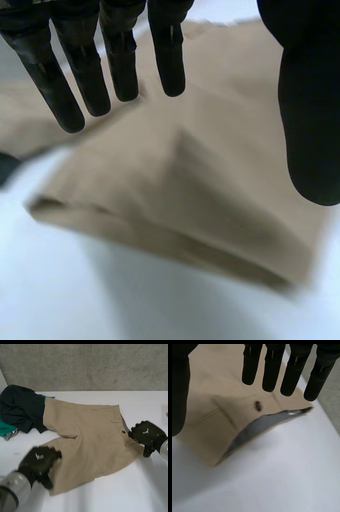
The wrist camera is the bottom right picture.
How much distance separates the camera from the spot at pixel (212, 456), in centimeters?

17.7 cm.

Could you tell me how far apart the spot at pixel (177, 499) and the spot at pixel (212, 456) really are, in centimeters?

5.7 cm.

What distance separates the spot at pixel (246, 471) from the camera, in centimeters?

20.1 cm.

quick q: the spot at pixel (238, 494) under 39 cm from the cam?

Yes.

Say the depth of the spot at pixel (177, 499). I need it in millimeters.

134 mm.

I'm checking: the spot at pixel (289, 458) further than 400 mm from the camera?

No.

